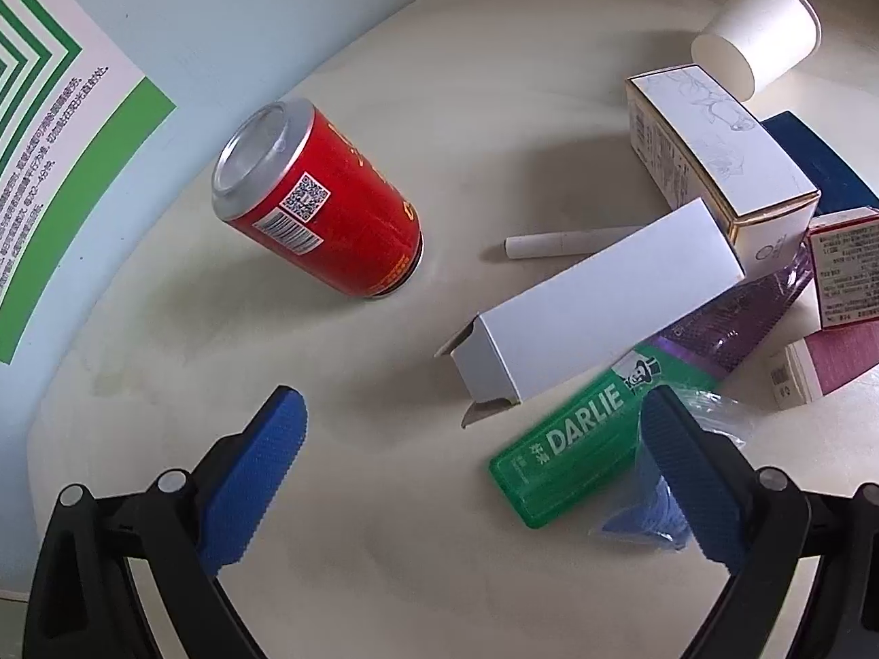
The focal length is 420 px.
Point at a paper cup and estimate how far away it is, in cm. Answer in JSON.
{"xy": [764, 30], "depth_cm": 17.6}
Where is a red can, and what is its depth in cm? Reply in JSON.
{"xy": [292, 183], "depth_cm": 14.7}
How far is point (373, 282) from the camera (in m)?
0.213
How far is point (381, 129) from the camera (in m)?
0.302
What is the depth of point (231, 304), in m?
0.280
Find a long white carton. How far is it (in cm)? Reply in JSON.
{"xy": [575, 321], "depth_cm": 14.1}
